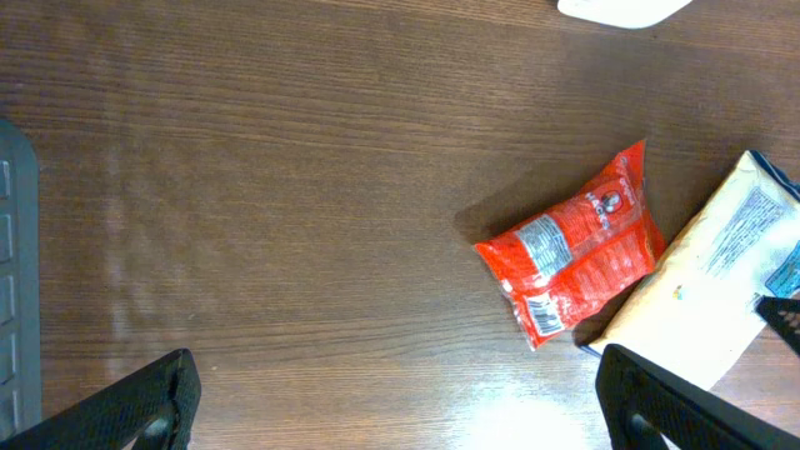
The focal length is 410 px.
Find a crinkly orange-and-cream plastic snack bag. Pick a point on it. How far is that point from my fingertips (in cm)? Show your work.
Where the fingertips would meet: at (397, 369), depth: about 9.5 cm
Crinkly orange-and-cream plastic snack bag: at (576, 254), depth: about 31.8 cm
Forward = object depth - fingertip depth = 31.8 - 9.5 = 22.3 cm
Right of the fingertips: about 13.8 cm
Down from the fingertips: about -1.2 cm
Distance = sqrt(forward^2 + right^2 + down^2) = sqrt(22.3^2 + 13.8^2 + (-1.2)^2) = 26.3 cm
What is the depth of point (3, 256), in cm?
23.7
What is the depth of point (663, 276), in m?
0.36
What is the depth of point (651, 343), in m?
0.38
